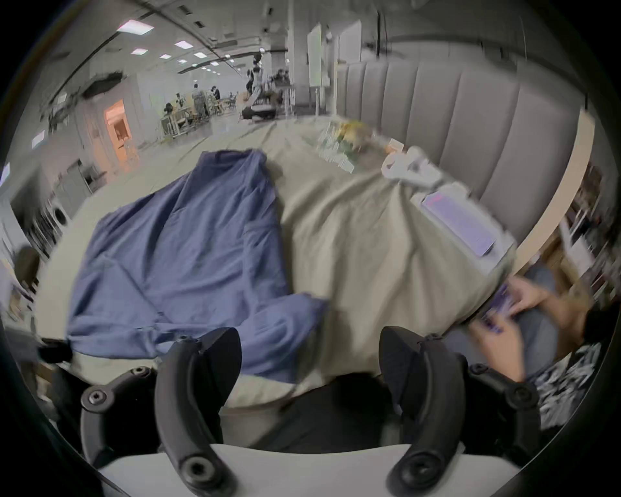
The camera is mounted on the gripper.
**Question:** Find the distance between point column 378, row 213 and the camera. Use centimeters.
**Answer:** About 28 cm from the camera.

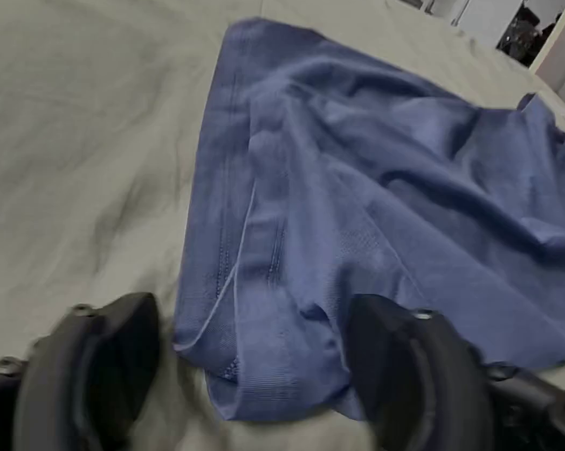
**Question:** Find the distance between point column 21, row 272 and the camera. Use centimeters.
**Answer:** About 10 cm from the camera.

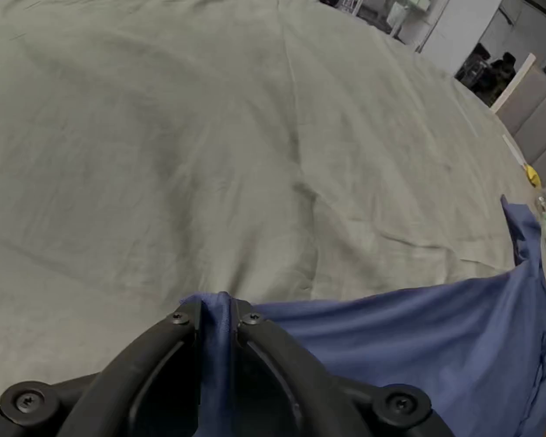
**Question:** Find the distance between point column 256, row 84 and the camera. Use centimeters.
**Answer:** About 19 cm from the camera.

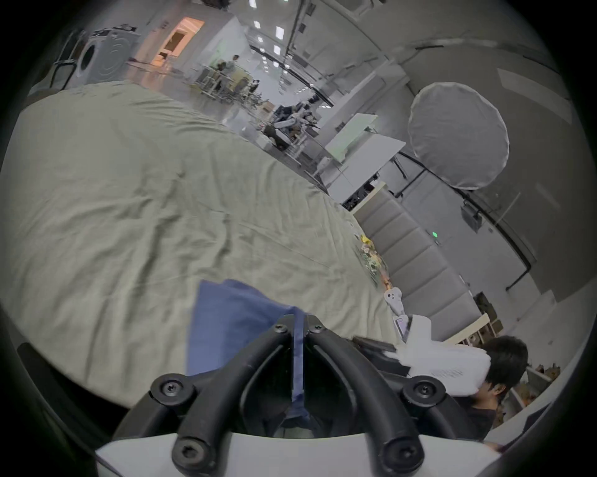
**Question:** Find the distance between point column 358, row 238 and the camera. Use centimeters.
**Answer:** About 102 cm from the camera.

